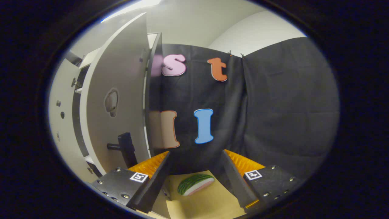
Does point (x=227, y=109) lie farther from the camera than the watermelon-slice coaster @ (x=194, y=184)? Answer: Yes
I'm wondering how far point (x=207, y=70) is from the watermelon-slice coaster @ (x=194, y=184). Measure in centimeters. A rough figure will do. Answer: About 96 cm
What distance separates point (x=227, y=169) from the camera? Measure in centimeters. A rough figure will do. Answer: About 11 cm
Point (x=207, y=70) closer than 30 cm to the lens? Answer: No
